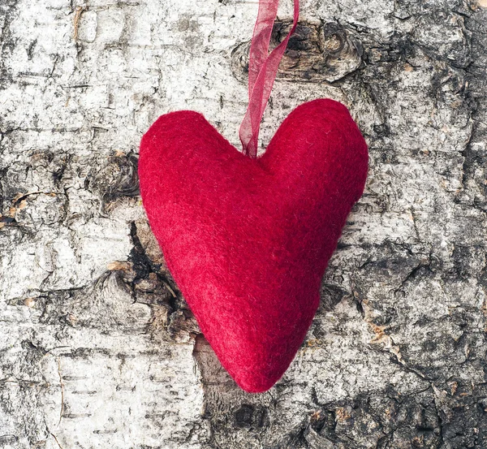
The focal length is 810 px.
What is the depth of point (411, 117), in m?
0.338
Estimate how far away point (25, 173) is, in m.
0.334
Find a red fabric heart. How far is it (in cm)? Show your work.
Pixel: (253, 226)
Edges: (241, 385), (297, 107)
Apparent size = sqrt((297 - 241)**2 + (385 - 107)**2) = 284 px
Actual size ~ 10.3 cm
Depth = focal length * actual size / apparent size = 810 * 10.3 / 284 = 29.4 cm
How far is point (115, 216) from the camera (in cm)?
33.2
